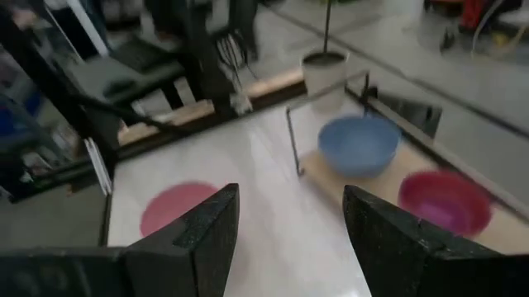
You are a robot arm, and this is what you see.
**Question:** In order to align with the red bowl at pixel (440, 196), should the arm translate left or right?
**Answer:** Right.

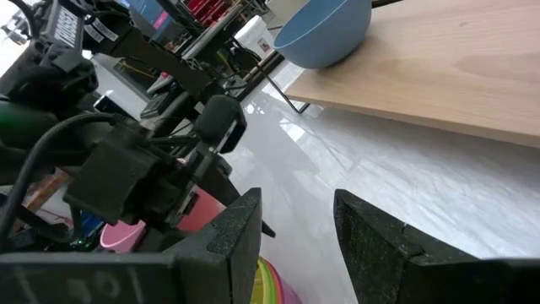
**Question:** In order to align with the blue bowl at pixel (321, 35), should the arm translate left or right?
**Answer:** Right.

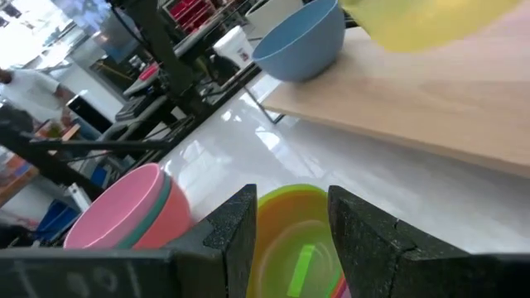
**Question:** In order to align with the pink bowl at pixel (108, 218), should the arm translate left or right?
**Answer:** Left.

